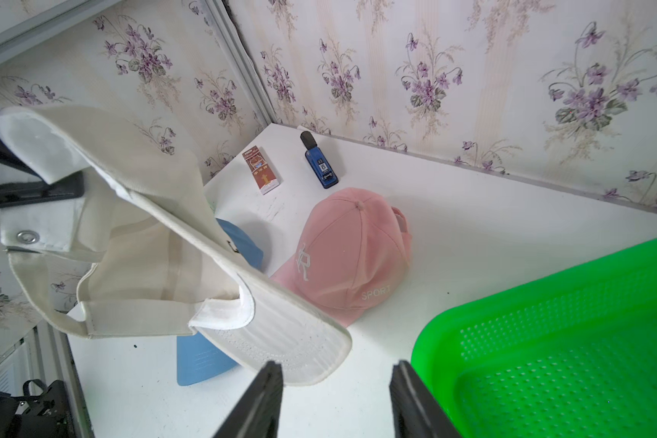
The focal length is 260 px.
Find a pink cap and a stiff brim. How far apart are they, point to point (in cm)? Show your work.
Pink cap: at (347, 264), depth ~ 34.8 cm
Stiff brim: at (353, 314), depth ~ 37.9 cm
Difference in the image plane ~ 7.3 cm
Depth difference = 37.9 - 34.8 = 3.1 cm
Distance = sqrt(difference in the image plane**2 + depth difference**2) = sqrt(7.3**2 + 3.1**2) = 7.9 cm
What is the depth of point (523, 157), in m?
0.447
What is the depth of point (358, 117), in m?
0.629
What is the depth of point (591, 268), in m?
0.250
